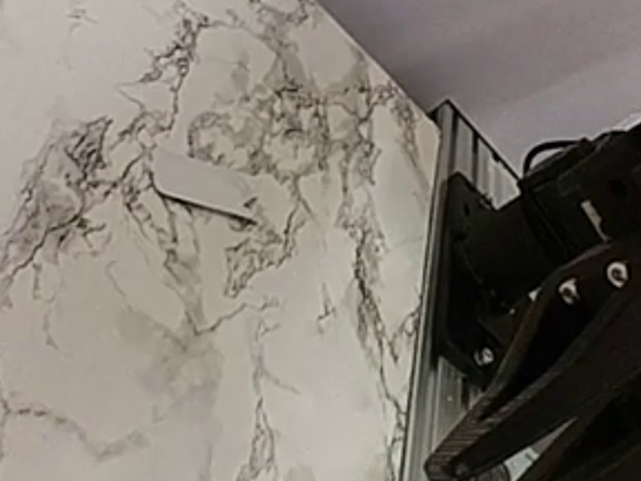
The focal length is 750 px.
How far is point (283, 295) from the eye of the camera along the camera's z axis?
37.3cm

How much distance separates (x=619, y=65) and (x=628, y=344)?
1.805 ft

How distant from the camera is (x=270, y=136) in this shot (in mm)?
441

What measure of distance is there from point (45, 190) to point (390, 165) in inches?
11.38

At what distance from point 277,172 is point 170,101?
75 millimetres

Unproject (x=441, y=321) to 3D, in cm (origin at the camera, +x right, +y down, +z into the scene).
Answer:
(7.3, 5.0, 45.2)

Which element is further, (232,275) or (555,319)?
(232,275)

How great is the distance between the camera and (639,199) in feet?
0.551

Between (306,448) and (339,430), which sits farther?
(339,430)

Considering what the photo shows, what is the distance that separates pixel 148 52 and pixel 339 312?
0.175 meters

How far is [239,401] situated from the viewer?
312mm

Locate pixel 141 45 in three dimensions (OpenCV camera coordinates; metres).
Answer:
(-0.099, -0.104, 0.393)

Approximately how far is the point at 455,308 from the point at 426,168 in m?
0.146

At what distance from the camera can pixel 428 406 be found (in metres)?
0.408

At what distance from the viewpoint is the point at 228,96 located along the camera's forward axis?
0.429 metres

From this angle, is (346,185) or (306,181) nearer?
(306,181)

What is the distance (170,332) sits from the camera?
306mm

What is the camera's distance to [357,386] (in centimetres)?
37.3

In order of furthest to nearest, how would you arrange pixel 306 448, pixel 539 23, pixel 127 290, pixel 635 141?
1. pixel 539 23
2. pixel 306 448
3. pixel 127 290
4. pixel 635 141

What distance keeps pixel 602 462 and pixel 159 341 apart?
199 mm

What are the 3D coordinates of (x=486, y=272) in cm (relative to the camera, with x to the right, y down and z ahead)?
(11.0, 2.2, 49.2)

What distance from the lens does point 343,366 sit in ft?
1.231

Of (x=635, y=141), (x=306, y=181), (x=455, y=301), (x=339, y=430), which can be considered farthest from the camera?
(x=455, y=301)
